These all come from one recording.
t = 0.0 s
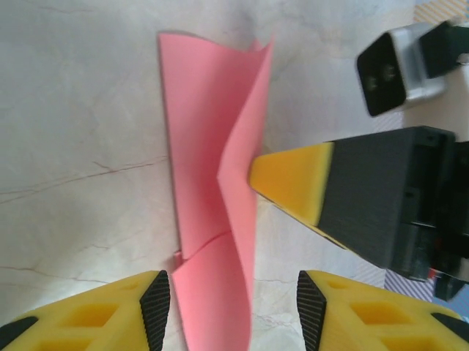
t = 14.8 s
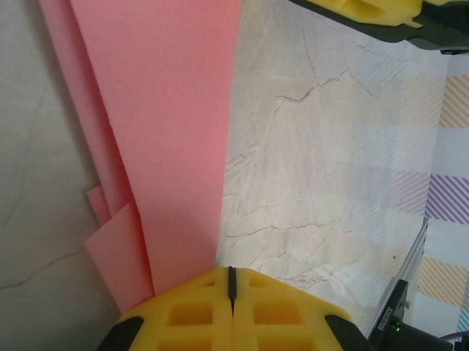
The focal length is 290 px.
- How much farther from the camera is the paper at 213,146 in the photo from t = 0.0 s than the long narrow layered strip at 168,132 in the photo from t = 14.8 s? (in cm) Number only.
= 7.9
